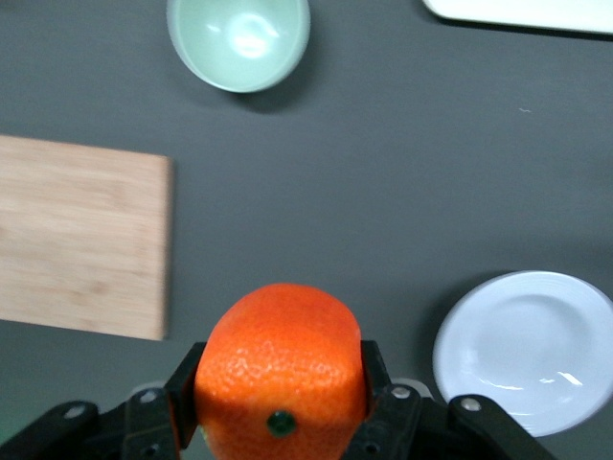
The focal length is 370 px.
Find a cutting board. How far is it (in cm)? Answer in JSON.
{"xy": [86, 210], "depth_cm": 45.3}
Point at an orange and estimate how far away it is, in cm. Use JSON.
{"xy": [280, 392], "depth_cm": 11.6}
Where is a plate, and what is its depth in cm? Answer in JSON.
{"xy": [524, 342], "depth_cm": 46.1}
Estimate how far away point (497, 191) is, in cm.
44.0
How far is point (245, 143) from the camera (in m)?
0.442
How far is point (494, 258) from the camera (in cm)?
45.5
